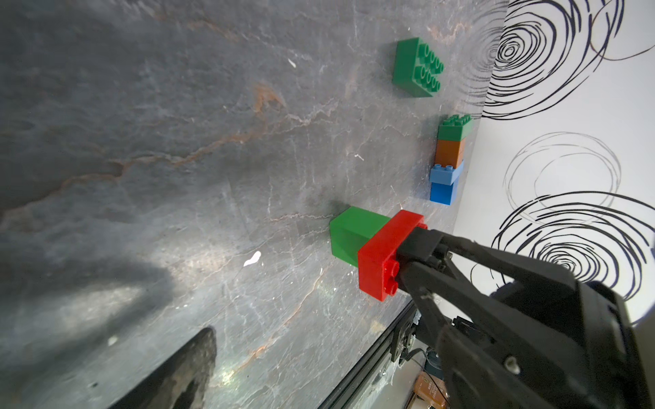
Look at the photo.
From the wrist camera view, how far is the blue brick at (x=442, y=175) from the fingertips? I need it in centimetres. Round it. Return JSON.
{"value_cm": 32}
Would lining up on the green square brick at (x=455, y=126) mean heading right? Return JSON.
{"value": true}
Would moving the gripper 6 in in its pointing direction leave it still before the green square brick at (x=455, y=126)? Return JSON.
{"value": true}
